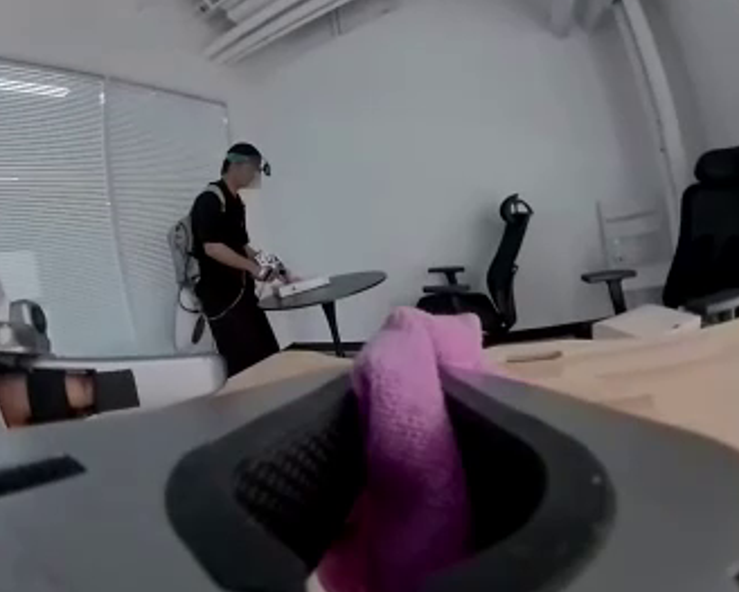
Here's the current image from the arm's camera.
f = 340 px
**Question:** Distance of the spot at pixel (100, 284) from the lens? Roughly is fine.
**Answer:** 1.8m.

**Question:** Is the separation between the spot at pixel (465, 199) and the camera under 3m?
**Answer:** Yes.

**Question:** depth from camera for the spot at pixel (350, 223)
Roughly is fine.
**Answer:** 2.6m.

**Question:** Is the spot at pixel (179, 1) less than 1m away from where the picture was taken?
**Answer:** No.

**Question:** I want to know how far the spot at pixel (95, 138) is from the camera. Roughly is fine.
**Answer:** 1.7m.

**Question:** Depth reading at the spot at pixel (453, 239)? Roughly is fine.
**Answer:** 2.2m.

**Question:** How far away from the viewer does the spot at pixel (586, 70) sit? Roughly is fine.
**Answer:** 1.5m.

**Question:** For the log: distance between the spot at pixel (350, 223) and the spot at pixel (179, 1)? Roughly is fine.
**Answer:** 2.4m.

